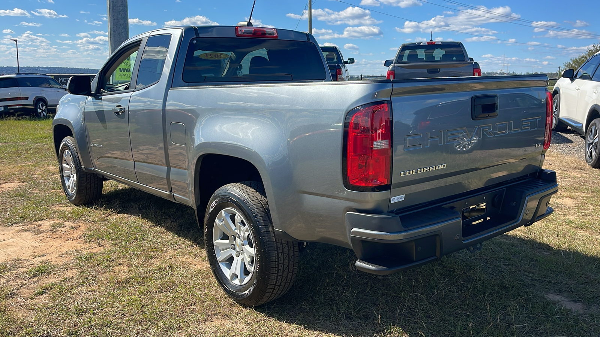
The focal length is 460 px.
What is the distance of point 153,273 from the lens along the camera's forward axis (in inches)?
143

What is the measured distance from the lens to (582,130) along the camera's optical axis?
24.9 ft

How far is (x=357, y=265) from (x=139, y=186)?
262cm

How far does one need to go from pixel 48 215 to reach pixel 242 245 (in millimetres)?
3203

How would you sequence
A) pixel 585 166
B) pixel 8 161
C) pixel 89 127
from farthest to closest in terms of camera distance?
pixel 8 161 > pixel 585 166 > pixel 89 127

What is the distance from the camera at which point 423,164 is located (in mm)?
2461

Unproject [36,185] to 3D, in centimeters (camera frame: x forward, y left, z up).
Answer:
(660, 382, -24)

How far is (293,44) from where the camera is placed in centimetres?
443

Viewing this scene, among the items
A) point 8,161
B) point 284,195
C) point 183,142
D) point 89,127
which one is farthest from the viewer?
point 8,161

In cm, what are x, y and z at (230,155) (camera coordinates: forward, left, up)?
(299, 46, 9)

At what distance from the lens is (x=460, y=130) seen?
2590 mm

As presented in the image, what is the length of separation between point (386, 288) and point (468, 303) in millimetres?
561

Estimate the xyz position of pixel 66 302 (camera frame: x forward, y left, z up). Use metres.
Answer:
(3.18, 1.63, -0.94)

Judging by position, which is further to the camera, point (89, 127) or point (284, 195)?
point (89, 127)

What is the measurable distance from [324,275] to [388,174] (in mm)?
1448

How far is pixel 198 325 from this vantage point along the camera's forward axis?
292 centimetres

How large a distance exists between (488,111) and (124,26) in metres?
8.25

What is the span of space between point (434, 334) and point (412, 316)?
0.74 feet

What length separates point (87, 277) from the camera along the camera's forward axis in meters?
3.58

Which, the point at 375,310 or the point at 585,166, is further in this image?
the point at 585,166

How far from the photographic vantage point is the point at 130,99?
4070 millimetres

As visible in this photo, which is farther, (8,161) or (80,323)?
(8,161)

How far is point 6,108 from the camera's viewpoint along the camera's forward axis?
54.2 feet
